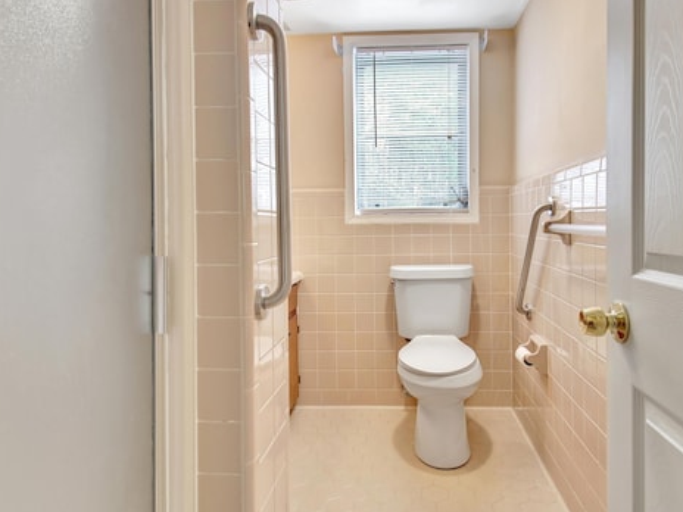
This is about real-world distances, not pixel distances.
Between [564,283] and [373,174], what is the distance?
4.21 ft

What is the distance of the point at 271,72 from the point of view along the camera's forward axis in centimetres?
93

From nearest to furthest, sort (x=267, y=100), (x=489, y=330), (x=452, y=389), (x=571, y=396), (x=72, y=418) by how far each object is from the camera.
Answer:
(x=72, y=418), (x=267, y=100), (x=571, y=396), (x=452, y=389), (x=489, y=330)

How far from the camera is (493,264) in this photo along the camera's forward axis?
7.23 feet

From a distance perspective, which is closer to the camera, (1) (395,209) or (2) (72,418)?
(2) (72,418)

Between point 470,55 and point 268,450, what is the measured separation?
2236 millimetres

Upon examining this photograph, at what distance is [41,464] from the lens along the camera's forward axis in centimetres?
56

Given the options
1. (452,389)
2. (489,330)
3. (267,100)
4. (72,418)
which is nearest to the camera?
(72,418)

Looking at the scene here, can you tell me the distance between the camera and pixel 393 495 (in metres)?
1.62

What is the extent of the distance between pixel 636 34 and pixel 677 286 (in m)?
0.40

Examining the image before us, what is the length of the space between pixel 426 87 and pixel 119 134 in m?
1.98

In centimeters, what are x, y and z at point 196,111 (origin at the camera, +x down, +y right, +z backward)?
(-28, -27, -78)

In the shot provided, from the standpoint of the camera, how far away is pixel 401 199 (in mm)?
2336

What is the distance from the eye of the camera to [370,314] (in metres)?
2.33

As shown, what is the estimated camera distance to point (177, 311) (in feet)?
2.59

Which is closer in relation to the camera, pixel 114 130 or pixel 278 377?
pixel 114 130

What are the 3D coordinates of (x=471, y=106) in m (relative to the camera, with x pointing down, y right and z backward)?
(-0.89, 0.78, -2.21)

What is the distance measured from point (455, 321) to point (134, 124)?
182cm

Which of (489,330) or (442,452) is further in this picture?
(489,330)

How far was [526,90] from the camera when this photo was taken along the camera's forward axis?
192 cm

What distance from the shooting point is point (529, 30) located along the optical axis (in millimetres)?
1842

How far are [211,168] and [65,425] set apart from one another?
18.2 inches

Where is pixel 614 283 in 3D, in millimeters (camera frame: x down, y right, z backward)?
(50, 499, -660)
